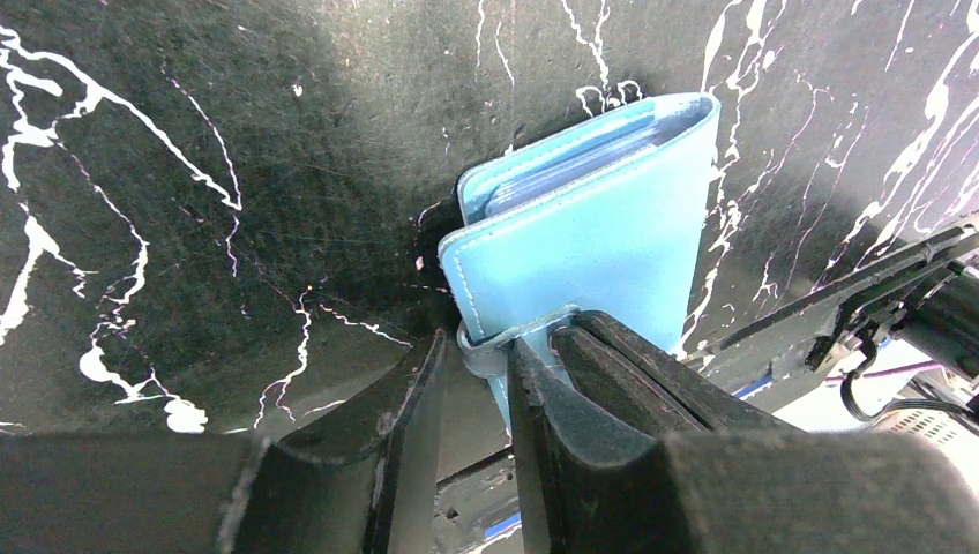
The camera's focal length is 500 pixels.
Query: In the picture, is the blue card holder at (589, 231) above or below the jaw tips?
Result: above
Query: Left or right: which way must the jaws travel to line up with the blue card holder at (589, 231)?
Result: right
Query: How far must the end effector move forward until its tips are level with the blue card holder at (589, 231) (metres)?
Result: 0.010
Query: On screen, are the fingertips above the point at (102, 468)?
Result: yes
